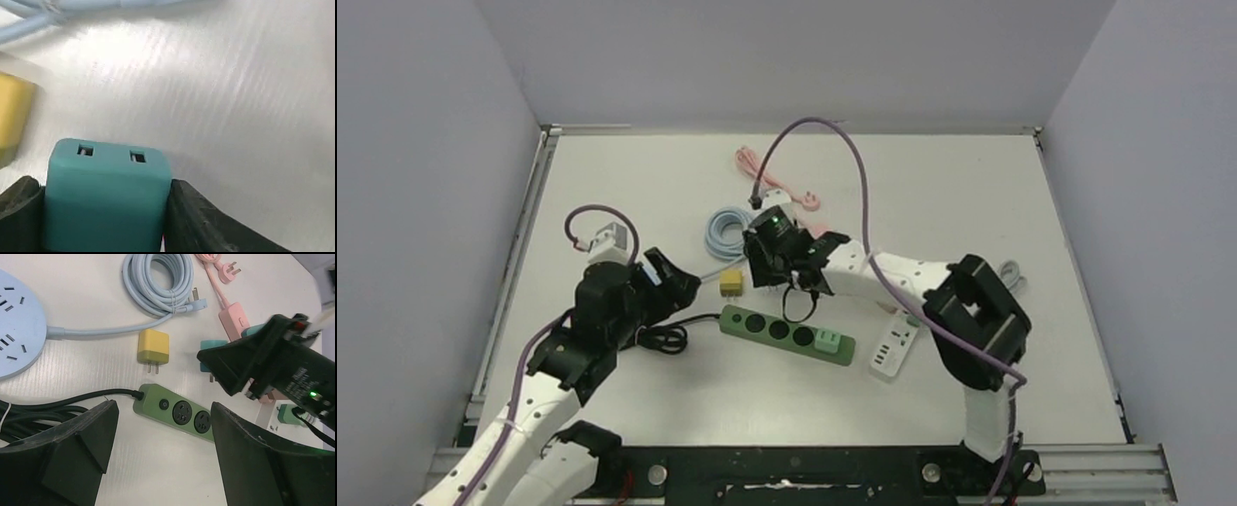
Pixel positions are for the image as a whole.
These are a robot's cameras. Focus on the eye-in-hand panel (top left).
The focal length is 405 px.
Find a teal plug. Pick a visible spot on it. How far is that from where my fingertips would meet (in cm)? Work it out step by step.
Where the fingertips would meet: pixel (103, 189), depth ≈ 14.9 cm
Teal plug: pixel (105, 229), depth ≈ 12.8 cm
Forward = object depth - fingertip depth = 12.8 - 14.9 = -2.1 cm
Right of the fingertips ≈ 0.1 cm
Down from the fingertips ≈ 1.0 cm
Total distance = √(forward² + right² + down²) = √((-2.1)² + 0.1² + 1.0²) = 2.3 cm
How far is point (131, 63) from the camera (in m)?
0.199
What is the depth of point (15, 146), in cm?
19.7
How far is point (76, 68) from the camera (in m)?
0.201
